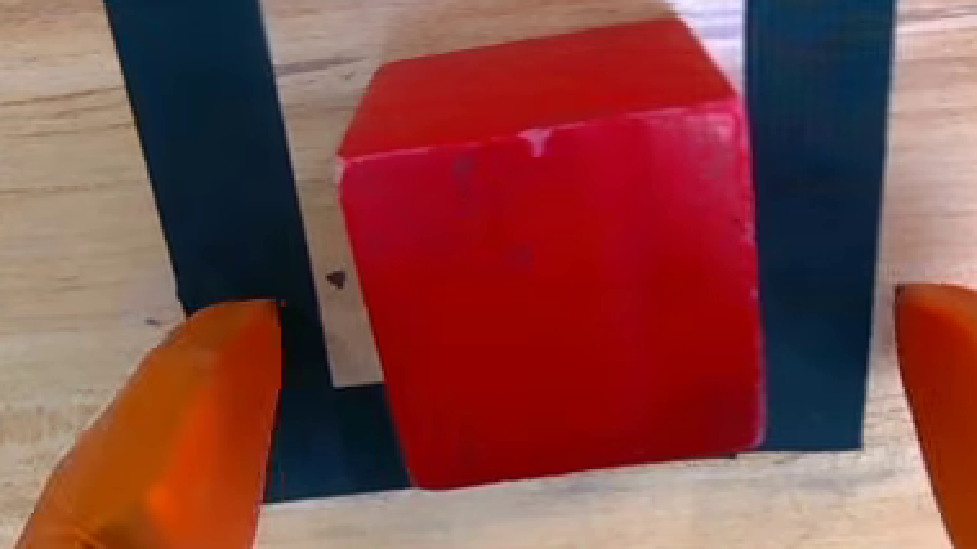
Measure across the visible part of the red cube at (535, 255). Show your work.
Real size ≈ 4.0 cm
Edges: (358, 277), (752, 230)
Size in the image = sqrt((752 - 358)^2 + (277 - 230)^2) = 397 px
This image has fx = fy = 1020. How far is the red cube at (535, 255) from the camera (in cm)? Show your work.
Distance = focal length * real size / size in the image = 1020 * 4.0 / 397 = 10.3 cm
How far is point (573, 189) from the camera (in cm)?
9.9
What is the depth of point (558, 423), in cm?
11.0
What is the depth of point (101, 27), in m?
0.131
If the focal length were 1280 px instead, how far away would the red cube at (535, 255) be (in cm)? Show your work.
Distance = focal length * real size / size in the image = 1280 * 4.0 / 397 = 12.9 cm
